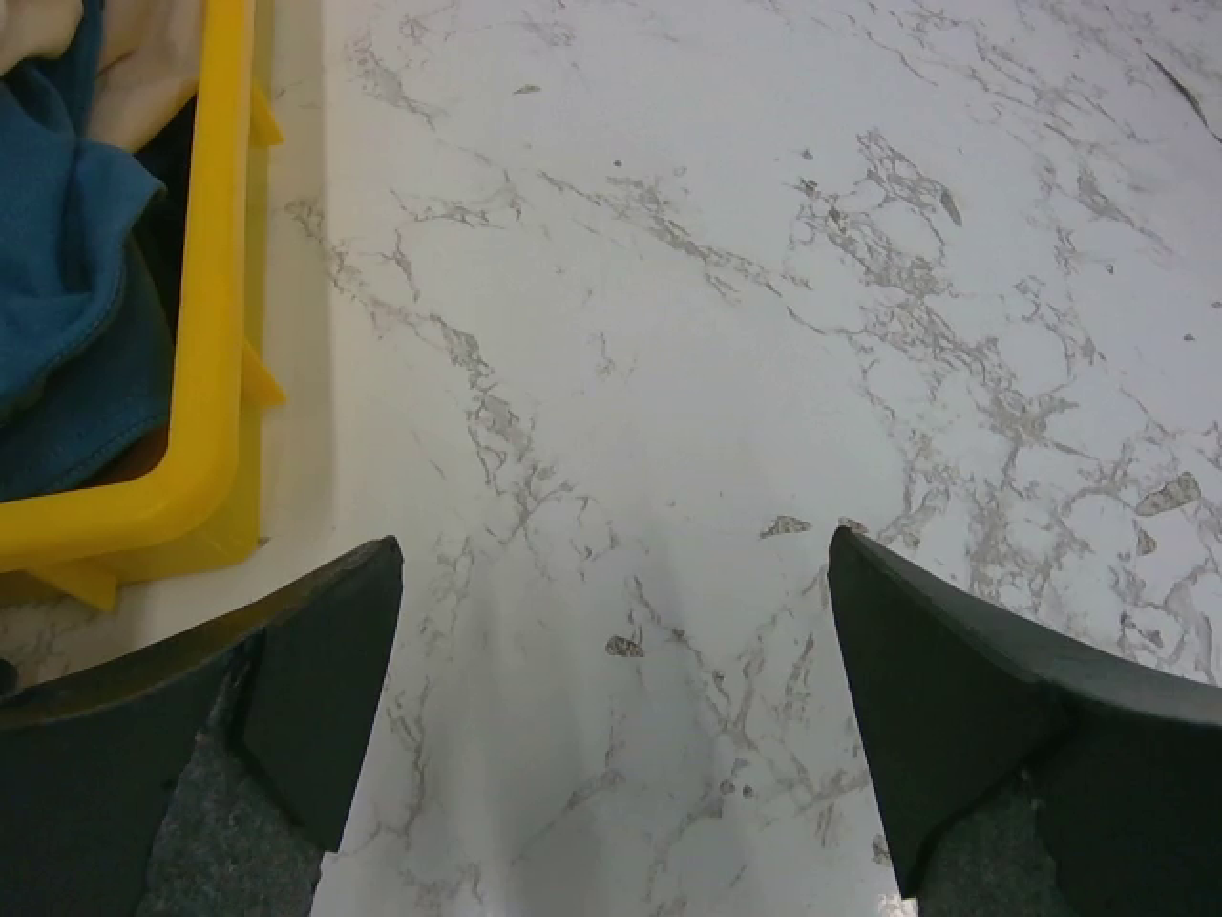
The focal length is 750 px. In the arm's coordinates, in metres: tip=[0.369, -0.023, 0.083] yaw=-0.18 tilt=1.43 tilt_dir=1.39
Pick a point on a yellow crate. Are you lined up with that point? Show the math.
Yellow crate: at (176, 520)
Going straight down, the gripper lands at: (615, 661)
Gap right in the image ≈ -0.097 m
Gap up in the image ≈ 0.014 m
Image right, in the arm's axes = (cos(yaw), sin(yaw)) = (cos(-0.18), sin(-0.18)) = (0.984, -0.179)
Image up, in the arm's axes = (-sin(yaw), cos(yaw)) = (0.179, 0.984)
Move = gap right · image right + gap up · image up = -0.097 · (0.984, -0.179) + 0.014 · (0.179, 0.984) = (-0.093, 0.031) m
Target = tip + move = (0.369, -0.023) + (-0.093, 0.031) = (0.276, 0.008) m
Distance to move = √((-0.093)² + 0.031²) = 0.098 m
Lined up (within 0.02 m)? 0.098 ≥ 0.02, so no
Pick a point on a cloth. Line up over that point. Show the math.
Cloth: at (149, 48)
Going straight down, the gripper lands at: (615, 661)
Gap right in the image ≈ -0.159 m
Gap up in the image ≈ 0.194 m
Image right, in the arm's axes = (cos(yaw), sin(yaw)) = (cos(-0.18), sin(-0.18)) = (0.984, -0.179)
Image up, in the arm's axes = (-sin(yaw), cos(yaw)) = (0.179, 0.984)
Move = gap right · image right + gap up · image up = -0.159 · (0.984, -0.179) + 0.194 · (0.179, 0.984) = (-0.122, 0.219) m
Target = tip + move = (0.369, -0.023) + (-0.122, 0.219) = (0.247, 0.196) m
Distance to move = √((-0.122)² + 0.219²) = 0.251 m
Lined up already (within 0.02 m)? 0.251 ≥ 0.02, so no
